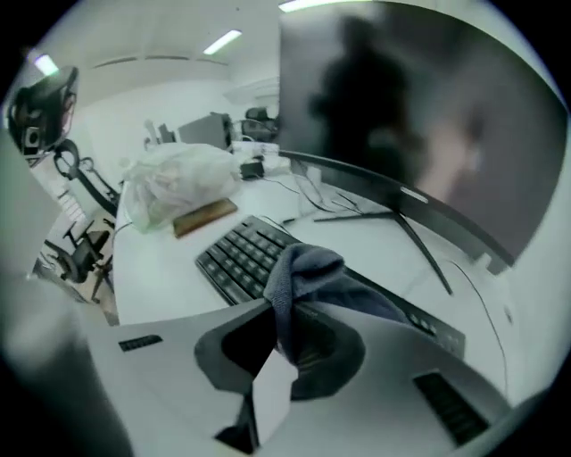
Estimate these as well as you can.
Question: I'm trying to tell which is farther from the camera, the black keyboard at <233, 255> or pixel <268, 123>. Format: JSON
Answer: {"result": "pixel <268, 123>"}

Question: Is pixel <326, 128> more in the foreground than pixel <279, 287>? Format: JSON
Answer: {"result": false}

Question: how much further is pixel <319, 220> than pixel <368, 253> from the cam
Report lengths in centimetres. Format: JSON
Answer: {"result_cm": 6.2}

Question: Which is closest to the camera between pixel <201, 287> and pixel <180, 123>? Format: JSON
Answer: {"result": "pixel <201, 287>"}

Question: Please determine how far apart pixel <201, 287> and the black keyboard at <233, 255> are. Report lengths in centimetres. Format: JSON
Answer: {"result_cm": 6.8}

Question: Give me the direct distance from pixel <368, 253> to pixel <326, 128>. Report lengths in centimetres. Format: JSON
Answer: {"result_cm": 24.6}

